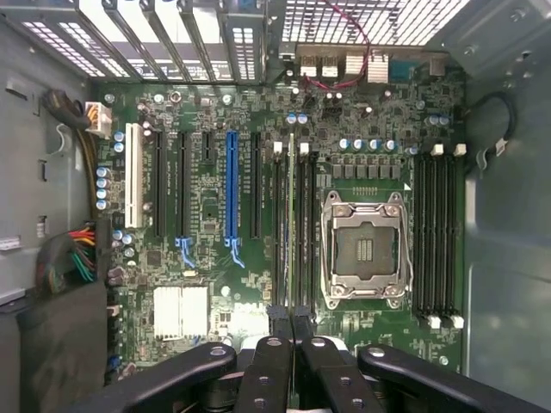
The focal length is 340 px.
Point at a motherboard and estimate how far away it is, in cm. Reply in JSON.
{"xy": [255, 198], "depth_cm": 29.3}
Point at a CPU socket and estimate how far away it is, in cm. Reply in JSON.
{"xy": [366, 264], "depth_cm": 29.6}
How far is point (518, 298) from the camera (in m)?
0.24
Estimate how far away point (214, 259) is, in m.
0.29
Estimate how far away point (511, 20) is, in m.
0.19
